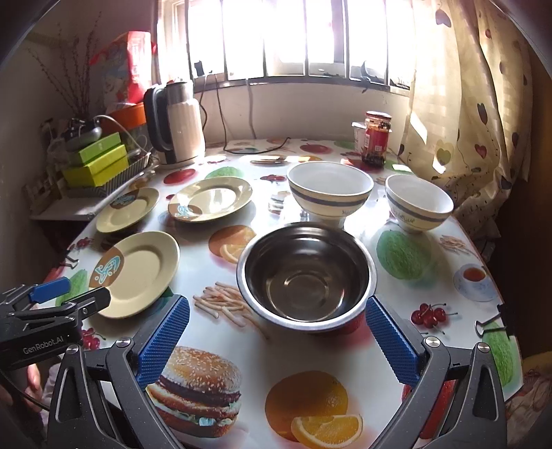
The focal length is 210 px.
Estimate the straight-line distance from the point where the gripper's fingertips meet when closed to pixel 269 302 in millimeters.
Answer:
74

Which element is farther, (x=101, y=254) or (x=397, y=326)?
(x=101, y=254)

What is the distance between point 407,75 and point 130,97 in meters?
0.984

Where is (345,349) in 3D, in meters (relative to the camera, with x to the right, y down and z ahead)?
(0.061, 0.100, 0.160)

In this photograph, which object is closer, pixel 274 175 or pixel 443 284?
pixel 443 284

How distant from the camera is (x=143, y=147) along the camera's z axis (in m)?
0.597

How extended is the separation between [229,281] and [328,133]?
0.637 m

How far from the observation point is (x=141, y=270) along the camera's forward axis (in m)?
0.236

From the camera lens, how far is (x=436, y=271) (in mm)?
213

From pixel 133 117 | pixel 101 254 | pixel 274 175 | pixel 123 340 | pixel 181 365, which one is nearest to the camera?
pixel 123 340

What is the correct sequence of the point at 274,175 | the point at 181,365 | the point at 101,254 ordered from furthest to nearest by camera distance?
the point at 274,175
the point at 101,254
the point at 181,365

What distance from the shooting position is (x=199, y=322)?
0.187 meters

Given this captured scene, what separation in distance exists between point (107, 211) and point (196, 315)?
33.1 centimetres

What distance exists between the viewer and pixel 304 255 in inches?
9.20

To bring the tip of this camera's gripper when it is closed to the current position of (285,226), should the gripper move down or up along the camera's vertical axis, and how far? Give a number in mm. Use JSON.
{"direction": "up", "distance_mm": 45}

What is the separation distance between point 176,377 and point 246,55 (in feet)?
2.781

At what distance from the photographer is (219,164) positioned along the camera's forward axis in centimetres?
49.9

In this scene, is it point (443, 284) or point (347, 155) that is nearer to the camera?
point (443, 284)

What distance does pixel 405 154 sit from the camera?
549 mm

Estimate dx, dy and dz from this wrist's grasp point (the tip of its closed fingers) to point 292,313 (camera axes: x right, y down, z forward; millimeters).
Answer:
(14, 37, 62)

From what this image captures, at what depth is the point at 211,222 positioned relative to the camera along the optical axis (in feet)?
1.018

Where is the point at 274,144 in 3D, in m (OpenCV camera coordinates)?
(-0.003, -0.280, 0.618)

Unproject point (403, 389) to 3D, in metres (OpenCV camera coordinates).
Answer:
(0.109, 0.131, 0.120)

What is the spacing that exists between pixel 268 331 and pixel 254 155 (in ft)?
1.546

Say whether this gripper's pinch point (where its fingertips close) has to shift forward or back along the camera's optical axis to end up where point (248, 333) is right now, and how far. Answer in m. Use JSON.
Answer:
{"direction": "forward", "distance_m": 0.050}

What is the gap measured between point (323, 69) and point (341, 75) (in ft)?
0.226

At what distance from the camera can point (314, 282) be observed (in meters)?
0.217
